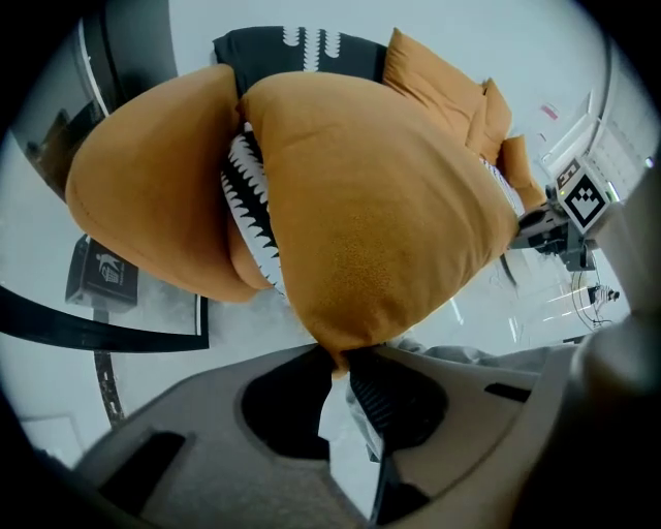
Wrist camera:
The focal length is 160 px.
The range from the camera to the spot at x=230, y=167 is 0.196m.
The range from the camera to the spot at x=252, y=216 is 0.189m.
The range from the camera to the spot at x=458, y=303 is 0.616m.
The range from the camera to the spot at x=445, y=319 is 0.608m.
